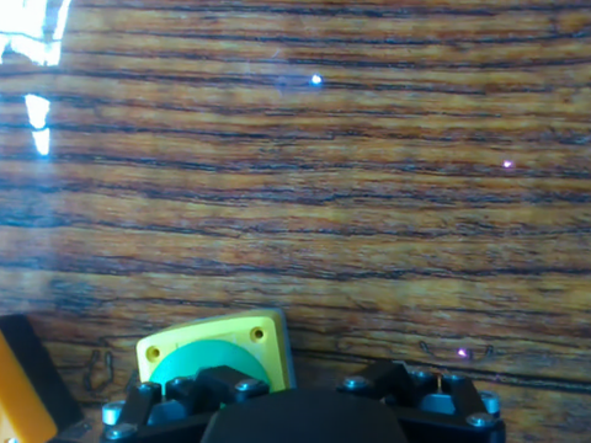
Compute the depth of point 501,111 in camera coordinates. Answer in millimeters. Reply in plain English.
The depth of point 501,111 is 342 mm.
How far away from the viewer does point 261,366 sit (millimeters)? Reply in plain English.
The estimated depth of point 261,366 from the camera is 267 mm.
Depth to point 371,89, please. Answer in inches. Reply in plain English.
In this image, the depth of point 371,89 is roughly 13.7 in.
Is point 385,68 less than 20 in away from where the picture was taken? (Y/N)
Y
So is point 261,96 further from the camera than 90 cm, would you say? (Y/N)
N
